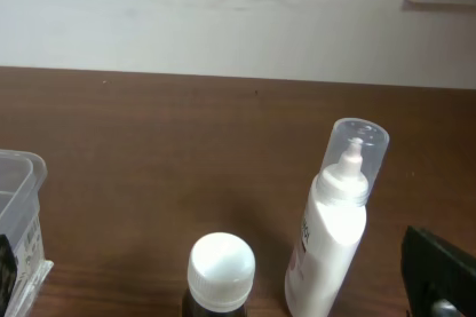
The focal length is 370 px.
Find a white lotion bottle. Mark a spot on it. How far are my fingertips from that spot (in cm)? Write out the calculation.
Where the fingertips would meet: pixel (191, 255), depth: about 9.5 cm
White lotion bottle: pixel (334, 219), depth: about 21.1 cm
Forward = object depth - fingertip depth = 21.1 - 9.5 = 11.6 cm
Right of the fingertips: about 8.1 cm
Down from the fingertips: about 2.2 cm
Total distance = sqrt(forward^2 + right^2 + down^2) = sqrt(11.6^2 + 8.1^2 + 2.2^2) = 14.3 cm
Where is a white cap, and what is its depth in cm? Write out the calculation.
Position in the image: (222, 264)
Opposite edges: (188, 272), (254, 272)
Size in the image = 254 - 188 = 66 px
Physical size: about 2.9 cm
Depth = focal length * physical size / size in the image = 370 * 2.9 / 66 = 16.3 cm
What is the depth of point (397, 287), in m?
0.09
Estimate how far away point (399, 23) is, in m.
0.61
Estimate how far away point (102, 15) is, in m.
0.60
